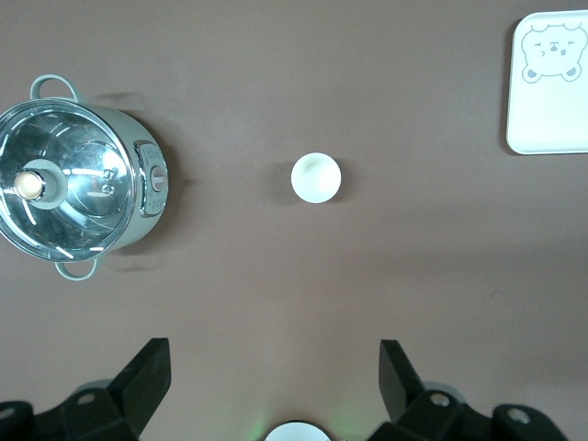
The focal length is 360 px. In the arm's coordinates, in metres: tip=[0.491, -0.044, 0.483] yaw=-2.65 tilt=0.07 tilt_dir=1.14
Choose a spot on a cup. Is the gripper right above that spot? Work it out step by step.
Cup: pixel (315, 172)
Going straight down, the gripper lands at: (306, 223)
Error right in the image ≈ 0.017 m
Error up in the image ≈ 0.091 m
Image right, in the arm's axes = (cos(yaw), sin(yaw)) = (cos(-2.65), sin(-2.65)) = (-0.882, -0.472)
Image up, in the arm's axes = (-sin(yaw), cos(yaw)) = (0.472, -0.882)
Move = error right · image right + error up · image up = 0.017 · (-0.882, -0.472) + 0.091 · (0.472, -0.882) = (0.028, -0.088) m
Goal = tip + move = (0.491, -0.044) + (0.028, -0.088) = (0.519, -0.132) m
Length of the move = √(0.028² + (-0.088)²) = 0.092 m
Lined up (within 0.02 m)? 0.092 ≥ 0.02, so no
